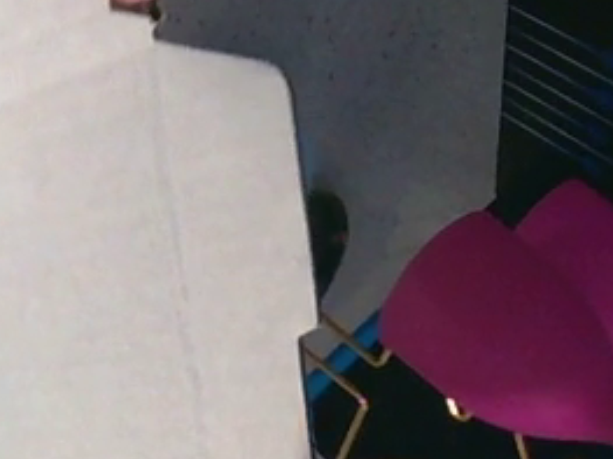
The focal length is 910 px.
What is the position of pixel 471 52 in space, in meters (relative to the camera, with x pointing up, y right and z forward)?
(0.121, 0.115, 0.649)

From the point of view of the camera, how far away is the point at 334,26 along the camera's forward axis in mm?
519

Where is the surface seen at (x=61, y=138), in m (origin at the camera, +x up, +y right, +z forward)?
(0.014, -0.038, 0.143)

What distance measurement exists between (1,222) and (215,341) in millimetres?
50

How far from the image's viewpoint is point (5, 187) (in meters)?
0.154

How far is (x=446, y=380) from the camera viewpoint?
41.4 centimetres

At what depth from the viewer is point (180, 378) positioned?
0.133 meters

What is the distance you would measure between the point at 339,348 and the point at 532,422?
397mm

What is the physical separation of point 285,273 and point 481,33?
21.75 inches

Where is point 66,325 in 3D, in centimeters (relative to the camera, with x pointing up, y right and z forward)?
(-1.6, -3.9, 14.6)

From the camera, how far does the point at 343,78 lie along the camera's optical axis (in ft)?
1.811

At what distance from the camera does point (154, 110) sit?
13.1 cm

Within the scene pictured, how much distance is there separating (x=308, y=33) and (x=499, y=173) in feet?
1.156

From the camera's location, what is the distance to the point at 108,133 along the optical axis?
0.447 feet

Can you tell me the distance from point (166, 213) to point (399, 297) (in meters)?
0.292

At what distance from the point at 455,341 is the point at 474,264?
3.5 centimetres

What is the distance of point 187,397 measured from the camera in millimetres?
133

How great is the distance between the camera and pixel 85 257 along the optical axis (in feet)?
0.466
